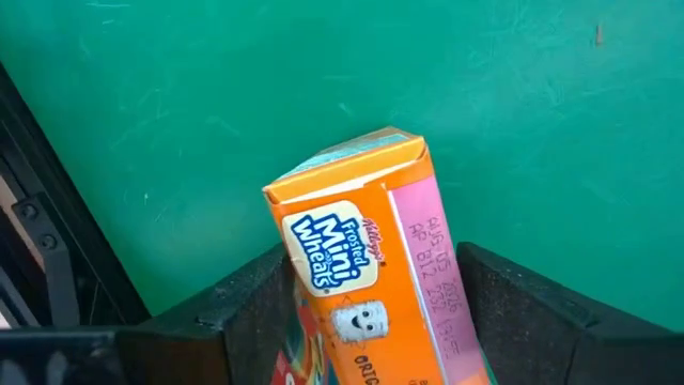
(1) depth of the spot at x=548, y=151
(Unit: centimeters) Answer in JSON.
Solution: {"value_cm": 20.0}
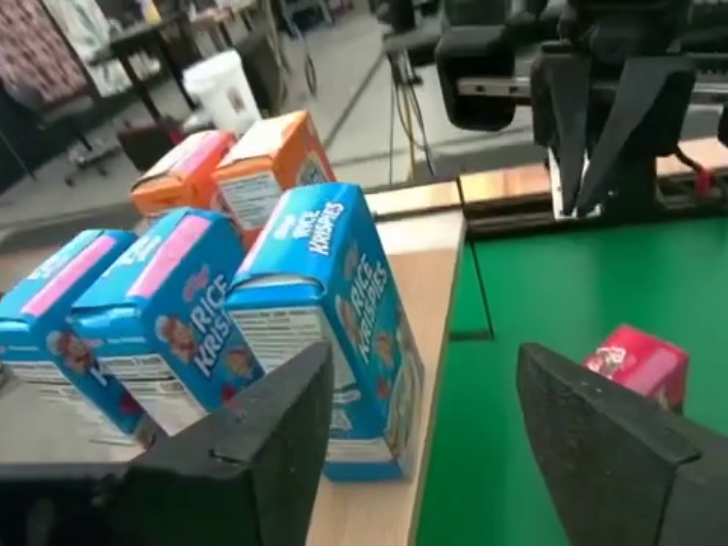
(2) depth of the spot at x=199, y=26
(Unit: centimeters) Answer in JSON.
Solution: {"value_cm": 425.0}
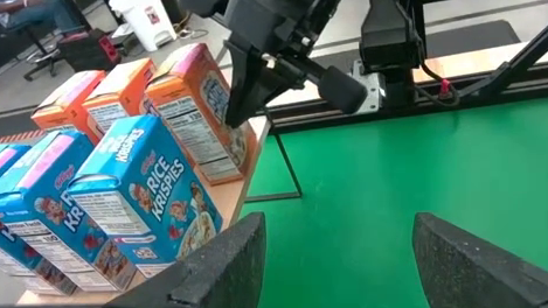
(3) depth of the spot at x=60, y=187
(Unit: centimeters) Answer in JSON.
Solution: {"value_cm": 28.8}
